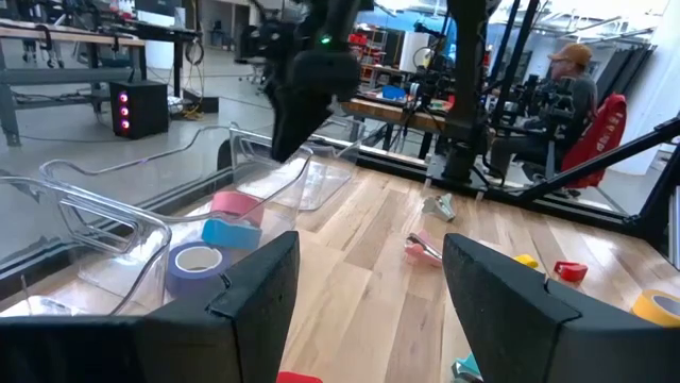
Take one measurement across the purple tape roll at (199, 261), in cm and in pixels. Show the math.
True span ≈ 5.8 cm
Edge pixels: (166, 281), (219, 247)
Span in pixels = √((219 - 166)² + (281 - 247)²) = 63 px
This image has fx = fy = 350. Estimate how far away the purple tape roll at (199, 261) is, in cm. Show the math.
Depth = focal length × true span / span in pixels = 350 × 5.8 / 63 = 32.2 cm
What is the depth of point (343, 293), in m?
0.370
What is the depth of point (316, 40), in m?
0.351
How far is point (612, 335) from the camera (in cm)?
4.9
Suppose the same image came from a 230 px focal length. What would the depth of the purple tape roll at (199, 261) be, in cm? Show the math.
Depth = focal length × true span / span in pixels = 230 × 5.8 / 63 = 21.2 cm
